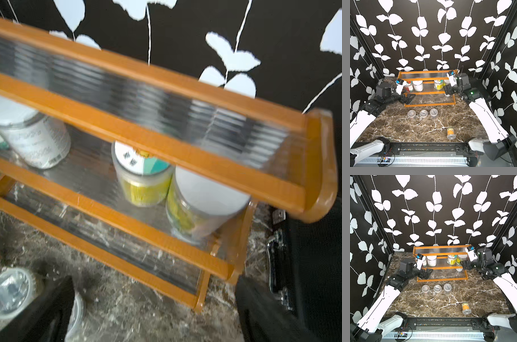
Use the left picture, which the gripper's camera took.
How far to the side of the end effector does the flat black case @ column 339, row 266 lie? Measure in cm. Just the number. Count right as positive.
34.2
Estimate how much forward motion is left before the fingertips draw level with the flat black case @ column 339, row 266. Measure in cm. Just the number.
18.4
